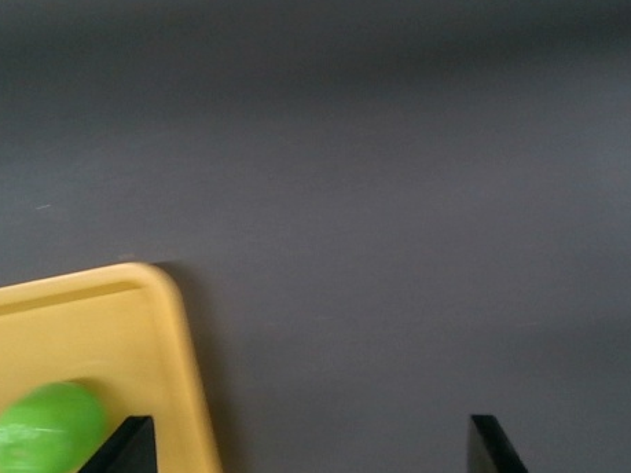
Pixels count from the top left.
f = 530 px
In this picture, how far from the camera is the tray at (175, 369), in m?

roughly 0.433 m

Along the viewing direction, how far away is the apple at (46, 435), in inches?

roughly 15.5 in

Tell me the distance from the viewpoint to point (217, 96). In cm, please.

roughly 42.6 cm

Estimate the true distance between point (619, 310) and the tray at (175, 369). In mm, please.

roughly 359 mm

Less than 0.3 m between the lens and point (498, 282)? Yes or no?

no

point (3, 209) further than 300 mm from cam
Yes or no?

yes

